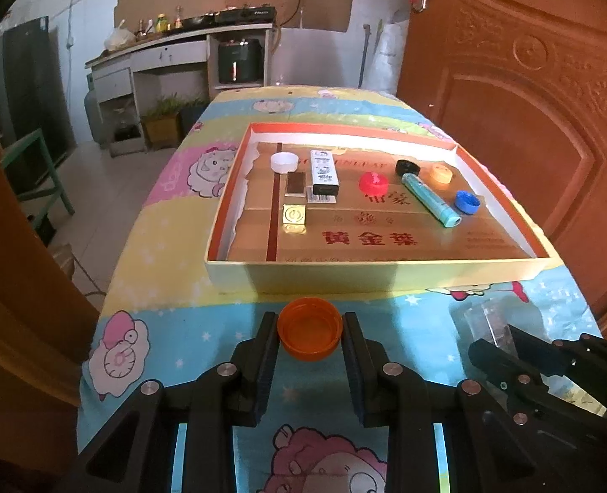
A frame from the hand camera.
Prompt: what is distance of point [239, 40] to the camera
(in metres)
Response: 1.148 m or so.

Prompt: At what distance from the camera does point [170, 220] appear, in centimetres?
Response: Roughly 22.0 cm from the viewpoint.

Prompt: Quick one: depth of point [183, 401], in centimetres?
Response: The depth is 6.6 cm.

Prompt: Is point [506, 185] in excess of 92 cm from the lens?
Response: Nope

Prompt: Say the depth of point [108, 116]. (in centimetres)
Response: About 124.6 cm.

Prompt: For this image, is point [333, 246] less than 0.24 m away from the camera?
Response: Yep

